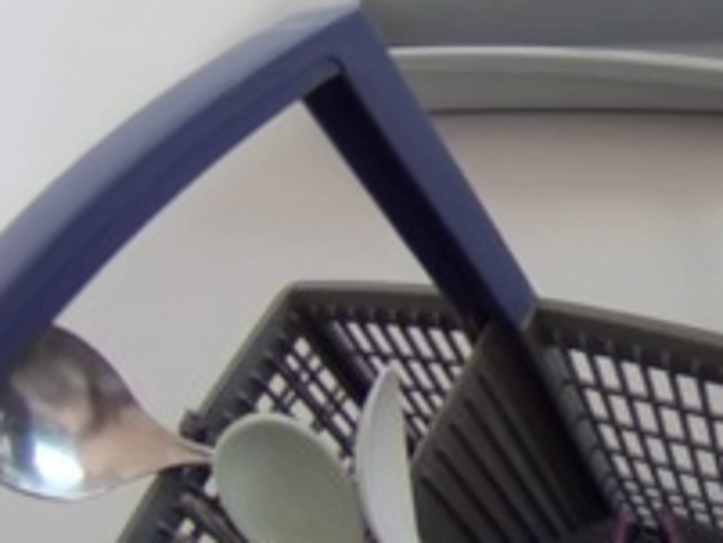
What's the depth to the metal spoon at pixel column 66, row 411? 19.2 cm
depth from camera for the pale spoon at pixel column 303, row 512 15.0 cm
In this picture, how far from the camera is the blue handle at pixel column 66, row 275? 10.4 cm
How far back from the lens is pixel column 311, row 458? 14.8 cm
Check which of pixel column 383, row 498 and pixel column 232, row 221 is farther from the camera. Pixel column 232, row 221
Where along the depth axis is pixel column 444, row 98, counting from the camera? 49.5 cm
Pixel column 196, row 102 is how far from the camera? 11.9 cm
